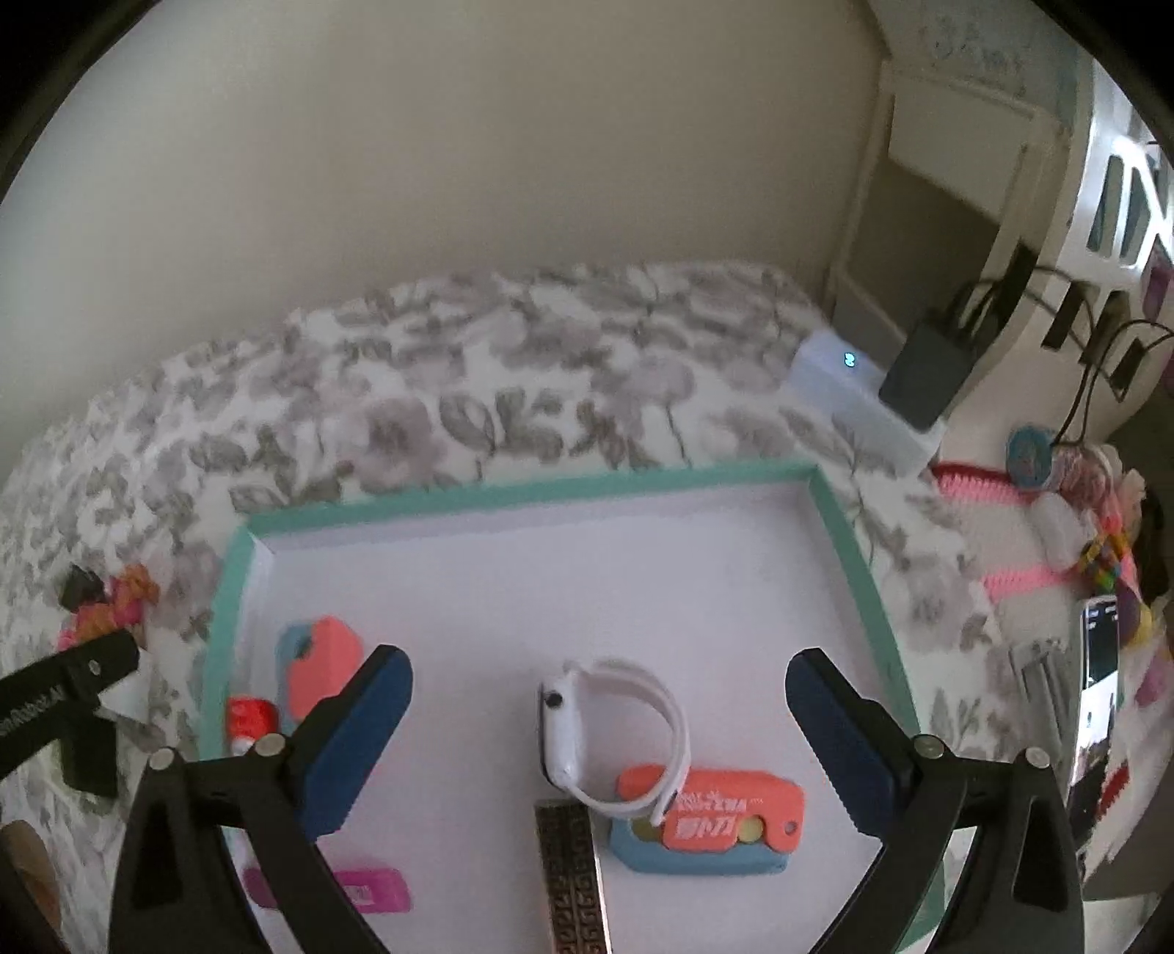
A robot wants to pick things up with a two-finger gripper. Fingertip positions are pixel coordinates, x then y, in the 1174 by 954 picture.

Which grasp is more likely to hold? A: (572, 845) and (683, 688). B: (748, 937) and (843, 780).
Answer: A

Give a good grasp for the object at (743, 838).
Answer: [[579, 826], [701, 738]]

